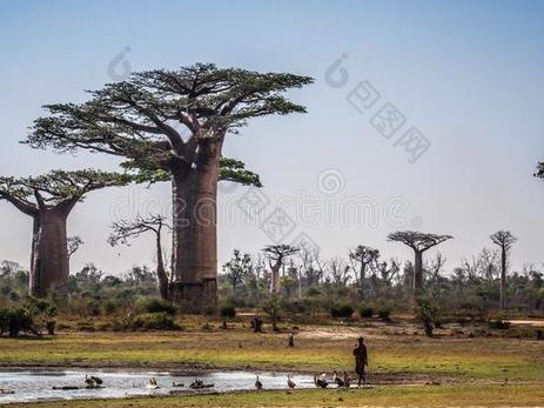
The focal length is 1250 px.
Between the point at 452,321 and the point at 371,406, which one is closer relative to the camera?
the point at 371,406

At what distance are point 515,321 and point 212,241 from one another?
1326 cm

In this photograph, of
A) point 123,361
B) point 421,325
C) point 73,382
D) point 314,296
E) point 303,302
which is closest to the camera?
point 73,382

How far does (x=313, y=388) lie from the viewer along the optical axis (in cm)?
2342

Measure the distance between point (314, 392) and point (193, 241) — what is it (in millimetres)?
31022

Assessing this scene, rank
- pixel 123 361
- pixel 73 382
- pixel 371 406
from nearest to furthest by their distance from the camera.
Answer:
pixel 371 406, pixel 73 382, pixel 123 361

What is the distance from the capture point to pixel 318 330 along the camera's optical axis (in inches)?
1697

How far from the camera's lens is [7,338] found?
38.1 m

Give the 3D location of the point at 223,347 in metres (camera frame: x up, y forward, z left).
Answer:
(-4.10, 35.73, 1.38)

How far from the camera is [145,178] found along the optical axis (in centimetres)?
6265

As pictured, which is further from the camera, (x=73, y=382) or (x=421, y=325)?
(x=421, y=325)

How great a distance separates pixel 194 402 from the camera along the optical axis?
20.4 metres

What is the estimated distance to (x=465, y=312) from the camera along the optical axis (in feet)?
188

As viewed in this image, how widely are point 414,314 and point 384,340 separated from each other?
17.8 metres

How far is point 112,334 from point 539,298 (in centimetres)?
3804

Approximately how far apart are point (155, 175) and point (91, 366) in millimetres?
32939

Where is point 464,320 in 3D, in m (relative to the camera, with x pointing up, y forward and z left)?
(-4.59, 49.32, -7.60)

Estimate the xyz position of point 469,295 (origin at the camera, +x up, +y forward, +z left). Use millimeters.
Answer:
(-5233, 71373, -11272)

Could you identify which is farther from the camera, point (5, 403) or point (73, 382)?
point (73, 382)

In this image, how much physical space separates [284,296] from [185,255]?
85.2ft

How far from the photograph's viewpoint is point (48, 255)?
61117 millimetres

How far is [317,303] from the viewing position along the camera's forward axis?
60.7m

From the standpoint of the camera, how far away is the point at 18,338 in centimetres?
3826
